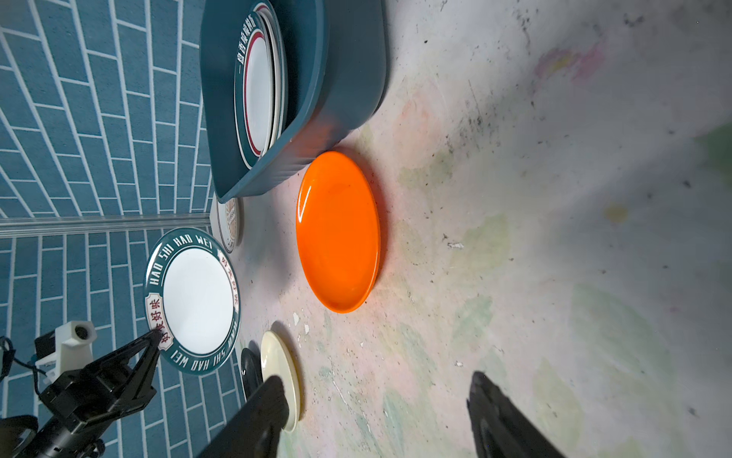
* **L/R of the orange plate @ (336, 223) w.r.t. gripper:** left
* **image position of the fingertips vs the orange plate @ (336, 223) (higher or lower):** lower
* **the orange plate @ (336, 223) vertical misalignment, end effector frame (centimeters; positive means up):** -2.2
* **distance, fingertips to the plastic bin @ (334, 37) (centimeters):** 17.8
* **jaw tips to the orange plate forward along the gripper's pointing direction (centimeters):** 19.2
